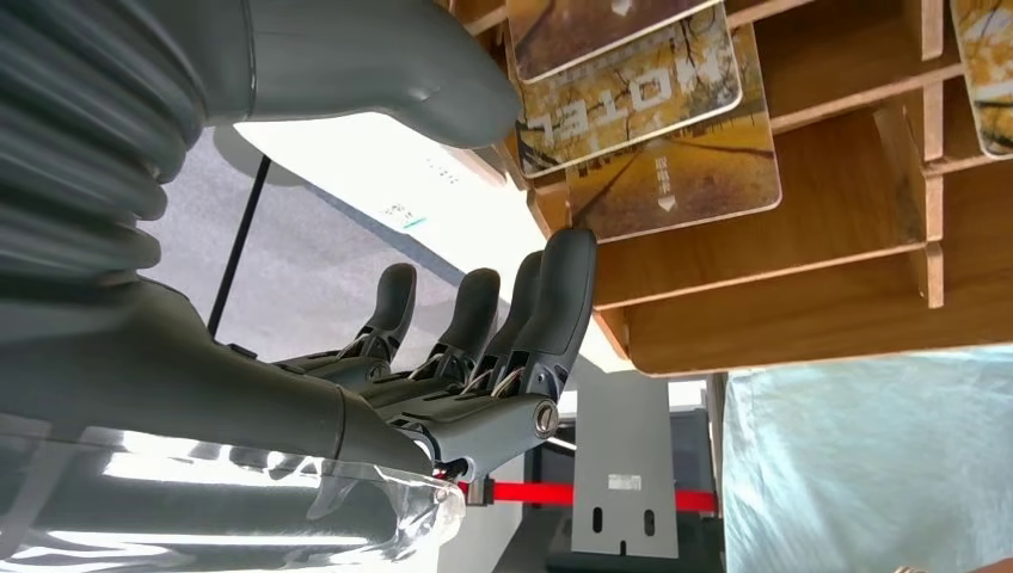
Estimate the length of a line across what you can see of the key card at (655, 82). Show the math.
Actual size ~ 5.4 cm
Edge pixels: (519, 137), (732, 52)
Apparent size = sqrt((732 - 519)**2 + (137 - 52)**2) = 229 px
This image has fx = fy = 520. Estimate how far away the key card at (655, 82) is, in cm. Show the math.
Depth = focal length * actual size / apparent size = 520 * 5.4 / 229 = 12.3 cm
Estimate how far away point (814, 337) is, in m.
0.170
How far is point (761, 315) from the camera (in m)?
0.181
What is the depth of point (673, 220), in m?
0.139
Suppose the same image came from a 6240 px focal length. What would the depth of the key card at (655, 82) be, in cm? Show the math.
Depth = focal length * actual size / apparent size = 6240 * 5.4 / 229 = 147.1 cm
